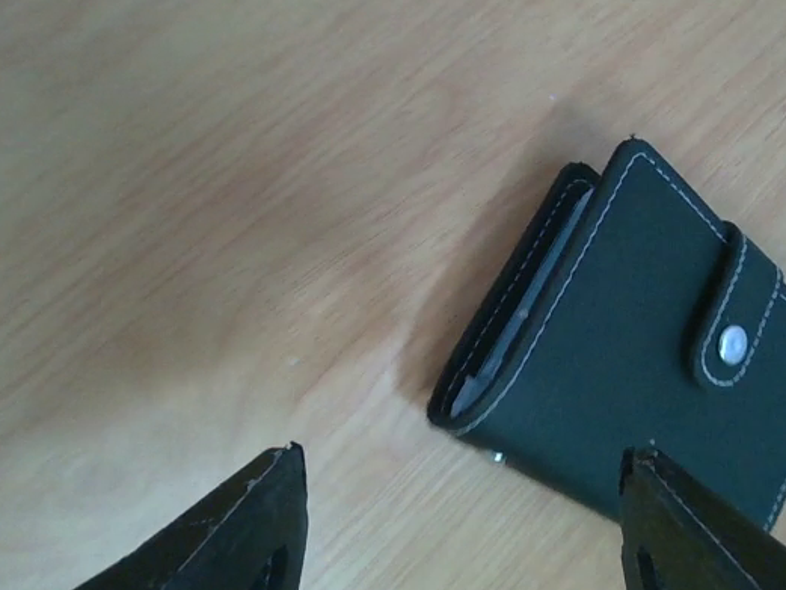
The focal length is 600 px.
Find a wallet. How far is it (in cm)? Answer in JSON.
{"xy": [635, 326], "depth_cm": 13.9}
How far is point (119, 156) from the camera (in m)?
0.10
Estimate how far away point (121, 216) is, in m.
0.11
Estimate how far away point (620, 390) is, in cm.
14.0
